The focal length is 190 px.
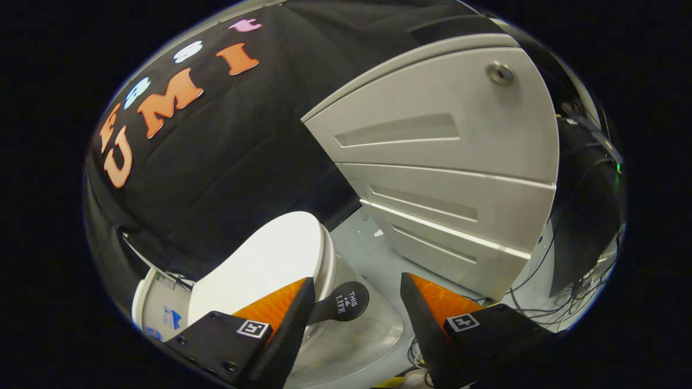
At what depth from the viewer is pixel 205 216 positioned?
84.0 cm

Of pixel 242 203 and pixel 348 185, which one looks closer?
pixel 242 203

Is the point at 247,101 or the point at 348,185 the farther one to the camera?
the point at 348,185

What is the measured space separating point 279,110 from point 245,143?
26.4 centimetres

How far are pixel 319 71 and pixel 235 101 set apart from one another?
0.50m

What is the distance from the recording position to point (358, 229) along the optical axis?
1.10 m

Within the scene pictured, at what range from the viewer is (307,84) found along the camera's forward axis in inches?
34.37

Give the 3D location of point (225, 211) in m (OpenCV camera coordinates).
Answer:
(-0.675, 0.096, 0.896)

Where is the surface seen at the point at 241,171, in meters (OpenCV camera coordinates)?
(-0.550, -0.147, 0.875)

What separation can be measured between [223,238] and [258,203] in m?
0.35

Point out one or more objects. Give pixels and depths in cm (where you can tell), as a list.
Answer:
- black tab handle [343,302]
- grey metal drawer cabinet [442,164]
- bowl [356,342]
- pale floor [373,250]: 85.4 cm

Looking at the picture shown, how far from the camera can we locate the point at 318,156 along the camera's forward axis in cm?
106.1

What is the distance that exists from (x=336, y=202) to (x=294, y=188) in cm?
31.2

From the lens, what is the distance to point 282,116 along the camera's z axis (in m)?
0.89

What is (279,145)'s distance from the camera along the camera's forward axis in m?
0.94

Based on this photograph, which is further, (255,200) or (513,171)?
(255,200)

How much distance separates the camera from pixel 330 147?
16.08 inches

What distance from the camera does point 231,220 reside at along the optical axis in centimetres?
92.8
